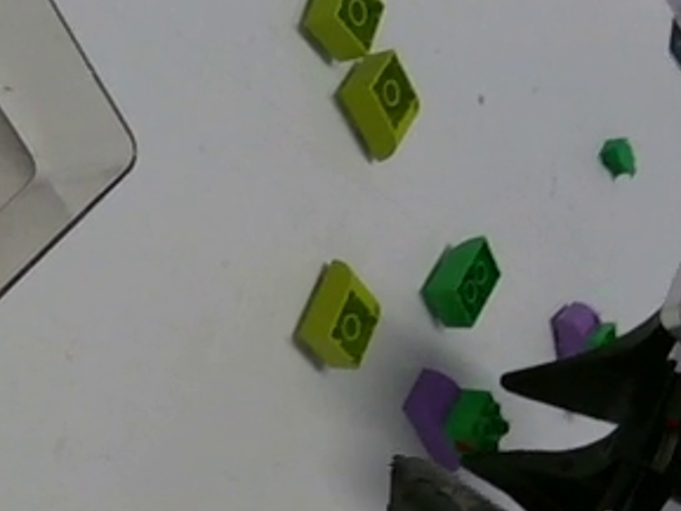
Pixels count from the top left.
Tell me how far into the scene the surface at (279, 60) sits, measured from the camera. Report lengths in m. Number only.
0.471
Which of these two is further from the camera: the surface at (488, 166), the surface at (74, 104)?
surface at (488, 166)
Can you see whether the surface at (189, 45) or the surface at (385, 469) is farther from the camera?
surface at (385, 469)
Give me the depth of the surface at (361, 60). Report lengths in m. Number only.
0.515
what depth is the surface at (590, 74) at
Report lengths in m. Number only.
0.754
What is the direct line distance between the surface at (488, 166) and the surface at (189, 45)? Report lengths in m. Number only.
0.268
